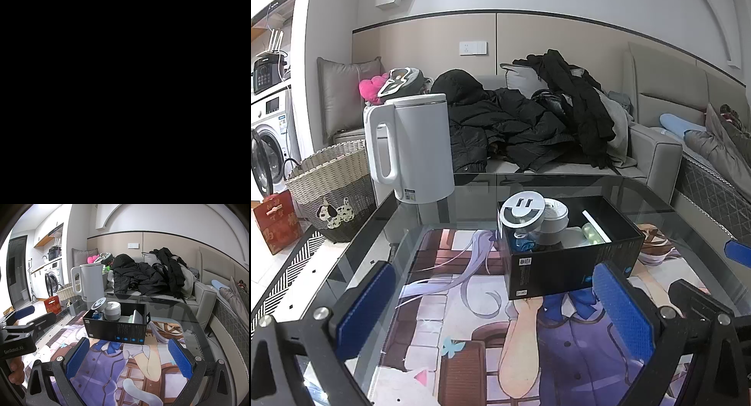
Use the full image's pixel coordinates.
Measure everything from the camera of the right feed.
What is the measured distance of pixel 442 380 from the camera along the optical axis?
6.62 inches

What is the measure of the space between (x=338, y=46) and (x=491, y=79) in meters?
1.052

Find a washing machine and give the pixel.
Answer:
(264, 153)

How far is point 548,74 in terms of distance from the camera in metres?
1.013

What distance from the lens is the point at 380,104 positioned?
106.0 cm

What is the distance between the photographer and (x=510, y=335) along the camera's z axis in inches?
8.67

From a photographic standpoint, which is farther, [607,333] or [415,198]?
[415,198]

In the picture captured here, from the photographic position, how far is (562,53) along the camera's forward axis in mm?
1247

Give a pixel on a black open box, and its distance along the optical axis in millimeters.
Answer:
(574, 265), 249 millimeters

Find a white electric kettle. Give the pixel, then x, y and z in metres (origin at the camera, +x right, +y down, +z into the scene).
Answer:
(410, 150), at (-0.177, -0.102, 0.429)

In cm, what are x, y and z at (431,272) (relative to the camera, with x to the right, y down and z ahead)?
(-9.3, 9.5, 30.0)

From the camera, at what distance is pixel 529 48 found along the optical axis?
1237 millimetres

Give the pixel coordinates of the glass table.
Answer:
[574, 184]

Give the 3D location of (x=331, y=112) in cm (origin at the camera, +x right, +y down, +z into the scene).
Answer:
(-94.3, -49.5, 99.1)

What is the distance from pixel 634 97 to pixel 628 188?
1055mm

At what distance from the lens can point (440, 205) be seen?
471 mm

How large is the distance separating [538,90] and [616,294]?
3.428 ft

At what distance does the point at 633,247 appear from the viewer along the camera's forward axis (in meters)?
0.257

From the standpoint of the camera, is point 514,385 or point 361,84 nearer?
point 514,385

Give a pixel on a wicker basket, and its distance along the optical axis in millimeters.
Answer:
(333, 188), 847 millimeters

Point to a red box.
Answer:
(276, 225)

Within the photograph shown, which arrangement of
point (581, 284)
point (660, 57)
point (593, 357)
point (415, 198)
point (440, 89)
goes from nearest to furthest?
point (593, 357)
point (581, 284)
point (415, 198)
point (440, 89)
point (660, 57)

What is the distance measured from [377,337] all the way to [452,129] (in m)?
0.914
